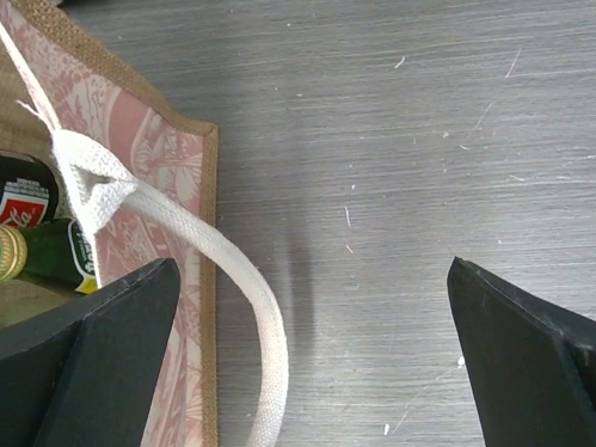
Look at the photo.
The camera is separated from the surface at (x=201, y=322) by 39.2cm.
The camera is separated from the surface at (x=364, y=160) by 38.6cm.
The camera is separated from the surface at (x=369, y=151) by 38.6cm.
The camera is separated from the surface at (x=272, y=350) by 27.6cm.
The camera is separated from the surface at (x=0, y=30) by 15.8cm.
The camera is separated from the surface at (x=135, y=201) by 17.2cm.
